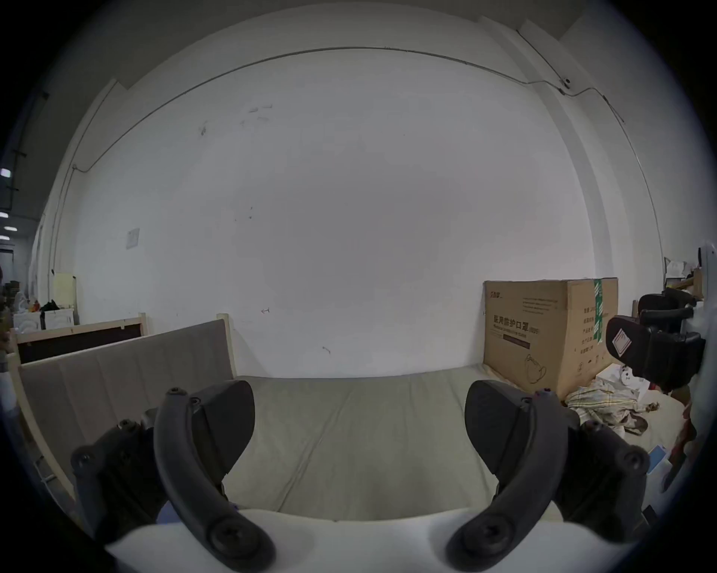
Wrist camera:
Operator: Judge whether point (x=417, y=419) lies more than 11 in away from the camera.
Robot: Yep
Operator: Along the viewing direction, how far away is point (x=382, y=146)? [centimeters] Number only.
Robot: 111.8
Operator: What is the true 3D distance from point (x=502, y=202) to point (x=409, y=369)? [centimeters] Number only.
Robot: 121.7
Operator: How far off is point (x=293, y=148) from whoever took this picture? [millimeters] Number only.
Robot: 1111
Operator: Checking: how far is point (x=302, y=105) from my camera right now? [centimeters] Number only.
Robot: 110.7
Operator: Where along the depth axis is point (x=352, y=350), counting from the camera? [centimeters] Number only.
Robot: 112.1
